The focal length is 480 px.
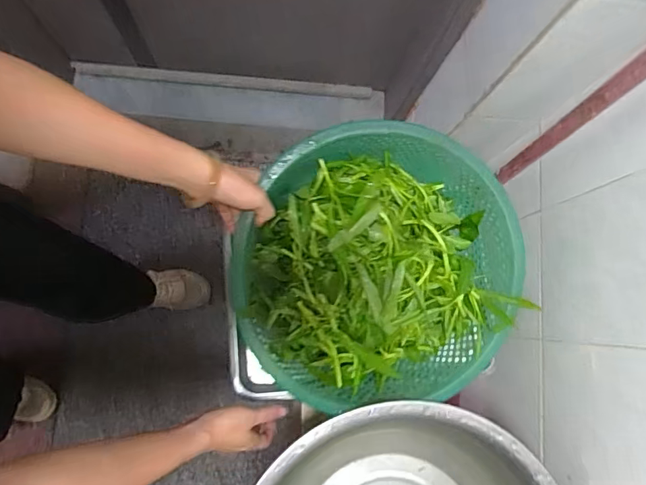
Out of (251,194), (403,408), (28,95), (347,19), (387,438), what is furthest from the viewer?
(347,19)

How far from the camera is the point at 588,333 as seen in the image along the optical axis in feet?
2.038

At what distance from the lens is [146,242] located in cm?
118.7

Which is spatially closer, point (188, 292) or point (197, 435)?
point (197, 435)

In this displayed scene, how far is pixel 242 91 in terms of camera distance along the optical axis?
124.3 centimetres

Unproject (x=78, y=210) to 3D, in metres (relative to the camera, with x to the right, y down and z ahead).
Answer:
(-0.572, -0.075, 1.126)

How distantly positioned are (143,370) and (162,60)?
2.453ft

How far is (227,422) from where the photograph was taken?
56.8 cm

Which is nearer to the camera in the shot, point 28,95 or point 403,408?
point 28,95

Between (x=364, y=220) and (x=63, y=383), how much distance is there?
3.117 ft

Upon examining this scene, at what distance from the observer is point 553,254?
0.721 m

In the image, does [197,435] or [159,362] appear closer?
[197,435]

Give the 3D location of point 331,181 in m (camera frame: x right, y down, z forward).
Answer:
(0.010, -0.074, 0.582)

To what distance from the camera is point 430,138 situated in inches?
22.02

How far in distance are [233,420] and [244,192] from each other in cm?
27.2

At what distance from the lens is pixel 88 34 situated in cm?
104.4

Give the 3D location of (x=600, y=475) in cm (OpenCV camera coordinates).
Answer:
(33.6, 28.3, 58.5)

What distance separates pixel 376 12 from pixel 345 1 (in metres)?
0.067

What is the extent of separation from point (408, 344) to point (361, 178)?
0.744 ft

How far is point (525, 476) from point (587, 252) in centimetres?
29.8

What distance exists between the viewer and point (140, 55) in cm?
111.0

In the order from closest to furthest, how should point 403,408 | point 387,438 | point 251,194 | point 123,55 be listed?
1. point 251,194
2. point 403,408
3. point 387,438
4. point 123,55

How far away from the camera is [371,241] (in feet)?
1.843
